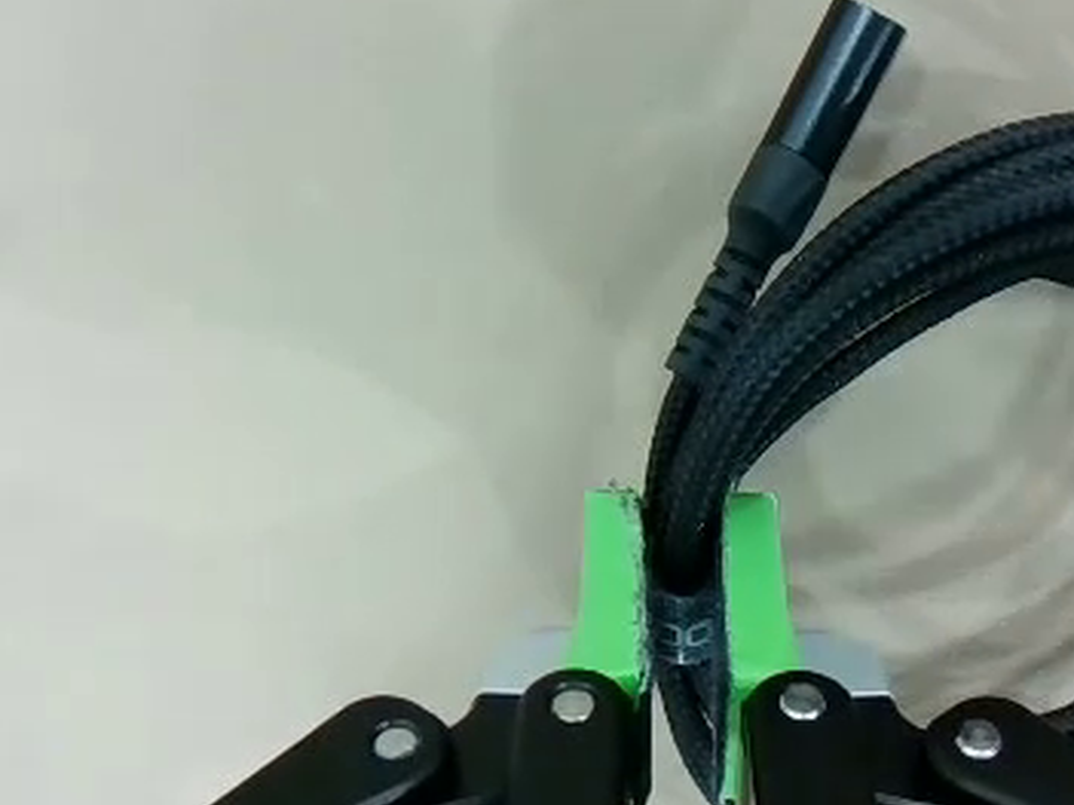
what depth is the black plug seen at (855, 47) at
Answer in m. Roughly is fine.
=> 0.13 meters
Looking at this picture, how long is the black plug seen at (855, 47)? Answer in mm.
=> 51 millimeters
